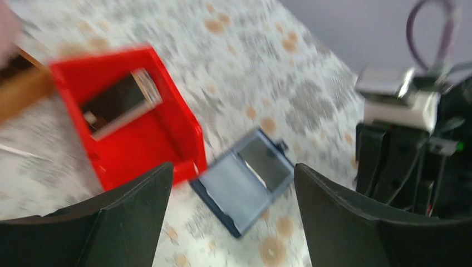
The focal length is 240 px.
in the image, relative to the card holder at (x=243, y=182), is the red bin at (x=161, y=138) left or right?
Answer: left
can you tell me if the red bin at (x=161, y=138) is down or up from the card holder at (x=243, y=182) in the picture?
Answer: up
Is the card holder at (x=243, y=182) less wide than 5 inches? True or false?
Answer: true
